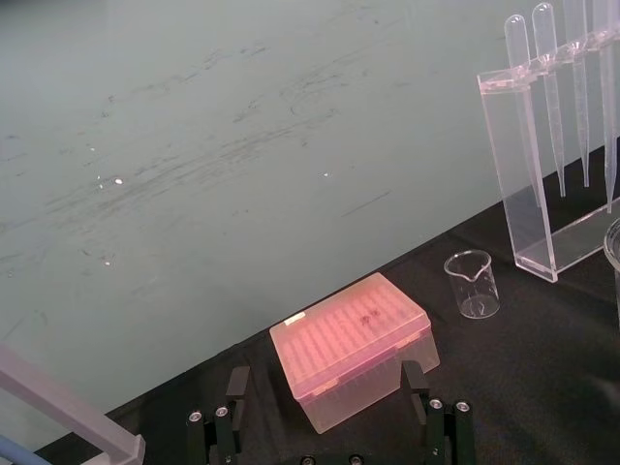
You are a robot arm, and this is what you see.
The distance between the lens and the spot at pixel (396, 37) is 63.7 cm.
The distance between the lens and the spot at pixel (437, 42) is 66.1 cm.
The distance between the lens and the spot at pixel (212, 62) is 56.7 cm.
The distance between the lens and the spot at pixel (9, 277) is 57.3 cm.
